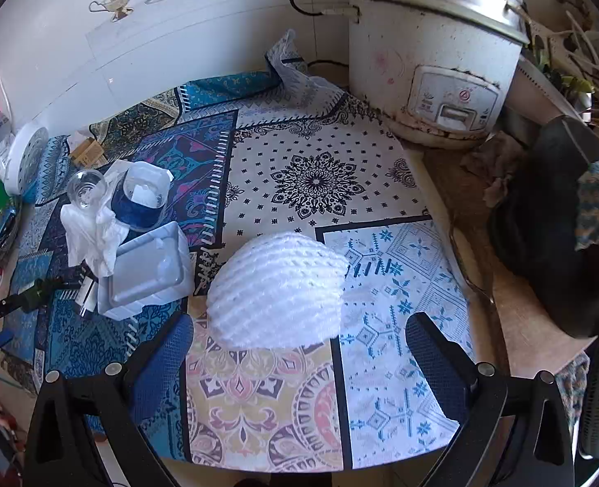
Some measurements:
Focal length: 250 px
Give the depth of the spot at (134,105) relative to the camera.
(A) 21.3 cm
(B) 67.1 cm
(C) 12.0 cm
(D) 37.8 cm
(D)
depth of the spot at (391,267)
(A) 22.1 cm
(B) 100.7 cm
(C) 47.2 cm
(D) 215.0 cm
(A)
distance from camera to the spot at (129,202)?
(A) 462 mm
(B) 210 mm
(B)
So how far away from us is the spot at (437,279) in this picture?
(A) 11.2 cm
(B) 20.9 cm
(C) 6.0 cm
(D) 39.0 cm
(B)
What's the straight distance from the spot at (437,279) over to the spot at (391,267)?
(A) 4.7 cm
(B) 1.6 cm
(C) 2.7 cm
(A)
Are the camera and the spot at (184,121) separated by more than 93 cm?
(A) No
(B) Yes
(A)
